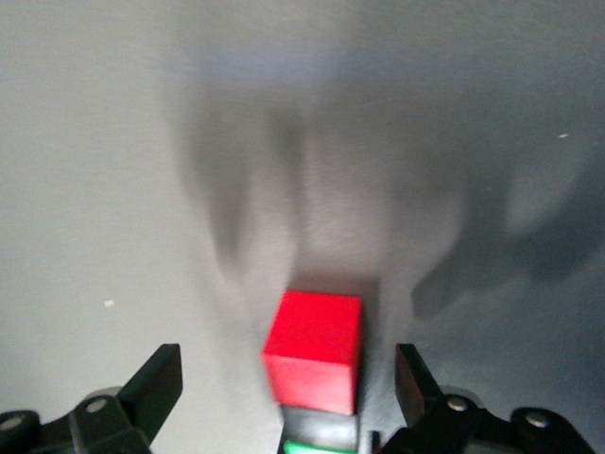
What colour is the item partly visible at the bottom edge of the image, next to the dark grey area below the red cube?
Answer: Green
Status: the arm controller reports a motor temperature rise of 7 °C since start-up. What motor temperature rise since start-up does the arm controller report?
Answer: The reported motor temperature rise is 7 °C.
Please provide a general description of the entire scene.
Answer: The image shows a plain grey surface with broad, soft shadows across its upper and right portions. A bright red cube is near the lower centre, with a dark grey area and a partly visible green item below it. Two black gripper fingers extend into view from the lower left and lower right, and they are apart from the cube.
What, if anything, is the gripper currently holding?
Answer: Nothing
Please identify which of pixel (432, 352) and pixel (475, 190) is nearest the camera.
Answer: pixel (475, 190)
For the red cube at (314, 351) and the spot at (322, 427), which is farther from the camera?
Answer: spot at (322, 427)
